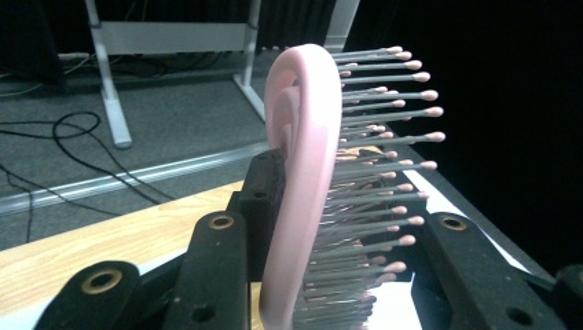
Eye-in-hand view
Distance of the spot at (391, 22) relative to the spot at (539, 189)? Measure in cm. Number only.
79.1
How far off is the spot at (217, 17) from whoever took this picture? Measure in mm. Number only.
1687
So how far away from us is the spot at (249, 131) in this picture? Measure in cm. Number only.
161.4
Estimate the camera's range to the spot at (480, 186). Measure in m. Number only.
0.932
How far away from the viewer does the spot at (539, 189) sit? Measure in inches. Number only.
30.8
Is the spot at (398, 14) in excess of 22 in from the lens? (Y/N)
Y.
